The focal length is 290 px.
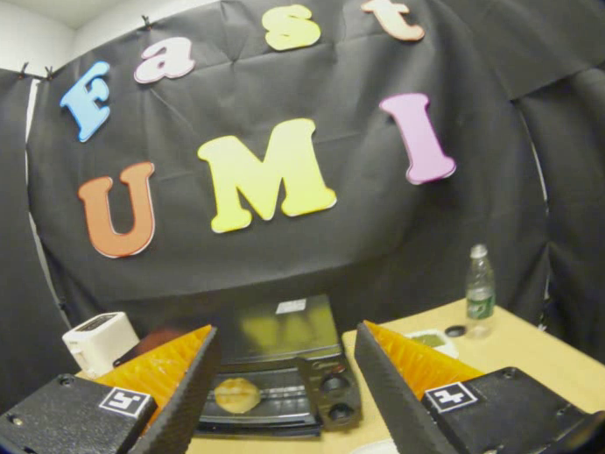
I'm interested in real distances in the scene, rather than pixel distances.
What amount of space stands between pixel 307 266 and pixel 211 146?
48.9 centimetres

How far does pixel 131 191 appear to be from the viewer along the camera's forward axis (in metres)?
0.744

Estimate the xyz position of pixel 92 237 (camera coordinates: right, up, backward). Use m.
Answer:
(-0.691, -0.045, -0.737)

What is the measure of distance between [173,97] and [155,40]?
1.166 feet

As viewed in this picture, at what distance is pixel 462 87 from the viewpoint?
73.2cm

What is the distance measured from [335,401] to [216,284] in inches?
20.83

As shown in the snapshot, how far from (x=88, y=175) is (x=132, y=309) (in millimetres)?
541

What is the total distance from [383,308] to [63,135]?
1.310 meters

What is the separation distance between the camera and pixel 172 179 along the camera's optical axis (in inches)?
30.09

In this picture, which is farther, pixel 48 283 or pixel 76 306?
pixel 76 306

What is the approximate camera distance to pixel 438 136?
2.436 feet

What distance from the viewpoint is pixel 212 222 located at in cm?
77.3

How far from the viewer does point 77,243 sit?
74.0 centimetres

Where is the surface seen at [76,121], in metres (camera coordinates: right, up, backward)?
(-0.830, 0.443, -0.712)

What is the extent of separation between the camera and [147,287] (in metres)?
0.752

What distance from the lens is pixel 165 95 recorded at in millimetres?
747

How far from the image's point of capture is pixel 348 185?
0.766 meters

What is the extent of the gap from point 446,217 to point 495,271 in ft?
0.930

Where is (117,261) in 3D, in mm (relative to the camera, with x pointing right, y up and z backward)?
(-588, -133, -751)
